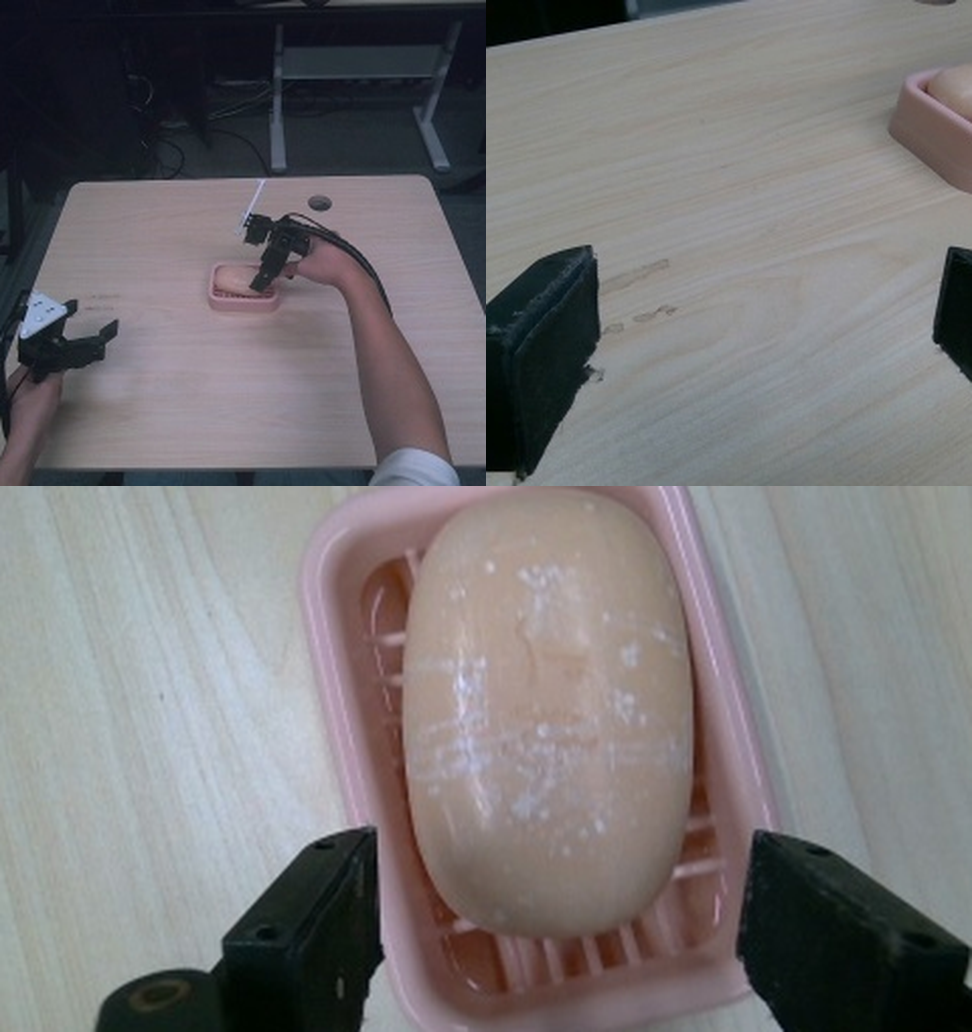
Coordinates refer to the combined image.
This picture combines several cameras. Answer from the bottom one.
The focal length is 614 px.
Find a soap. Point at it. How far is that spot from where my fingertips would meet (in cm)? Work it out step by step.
Where the fingertips would meet: pixel (547, 871), depth ~ 11.2 cm
Soap: pixel (551, 709), depth ~ 10.8 cm
Forward = object depth - fingertip depth = 10.8 - 11.2 = -0.4 cm
Right of the fingertips ~ 0.0 cm
Down from the fingertips ~ -2.9 cm
Distance = sqrt(forward**2 + right**2 + down**2) = sqrt((-0.4)**2 + 0.0**2 + (-2.9)**2) = 2.9 cm
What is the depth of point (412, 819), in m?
0.121
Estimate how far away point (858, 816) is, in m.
0.151
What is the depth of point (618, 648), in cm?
10.8
